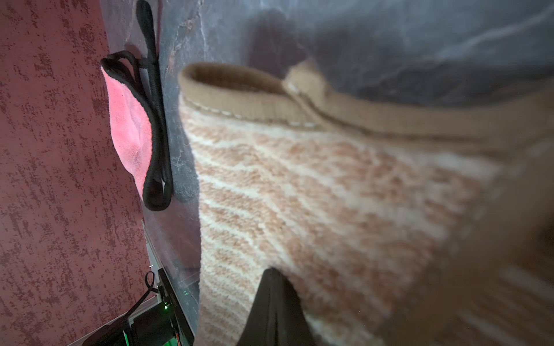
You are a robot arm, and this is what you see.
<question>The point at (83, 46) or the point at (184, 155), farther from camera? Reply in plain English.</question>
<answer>Of the pair the point at (83, 46) and the point at (184, 155), the one farther out is the point at (83, 46).</answer>
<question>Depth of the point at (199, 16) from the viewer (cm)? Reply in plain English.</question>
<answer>In this image, the depth of the point at (199, 16) is roughly 11.5cm.</answer>
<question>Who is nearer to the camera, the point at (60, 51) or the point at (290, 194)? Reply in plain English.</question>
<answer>The nearer to the camera, of the point at (60, 51) and the point at (290, 194), is the point at (290, 194).</answer>
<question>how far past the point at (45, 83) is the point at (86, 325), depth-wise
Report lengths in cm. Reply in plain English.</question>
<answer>The front-to-back separation from the point at (45, 83) back to the point at (86, 325) is 16.7cm.</answer>
